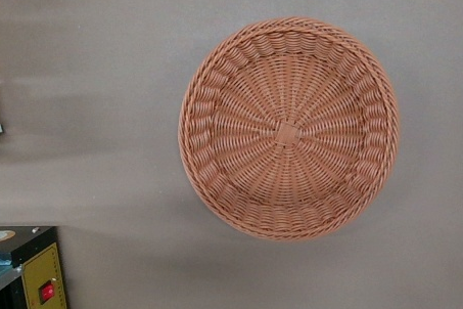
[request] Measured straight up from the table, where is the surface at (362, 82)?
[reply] Its height is 36 millimetres.
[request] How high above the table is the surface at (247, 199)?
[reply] Its height is 20 millimetres.
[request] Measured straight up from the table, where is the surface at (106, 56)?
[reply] Its height is 0 millimetres.
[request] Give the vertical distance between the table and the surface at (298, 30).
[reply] It's 55 millimetres up.
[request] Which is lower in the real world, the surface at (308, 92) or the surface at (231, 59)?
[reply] It's the surface at (308, 92).
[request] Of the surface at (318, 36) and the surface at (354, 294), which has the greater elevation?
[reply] The surface at (318, 36) is higher.
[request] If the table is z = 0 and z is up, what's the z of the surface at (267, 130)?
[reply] Its height is 15 millimetres.
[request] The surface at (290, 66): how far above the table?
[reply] It's 15 millimetres up.
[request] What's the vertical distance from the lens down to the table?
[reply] It's 593 millimetres up.
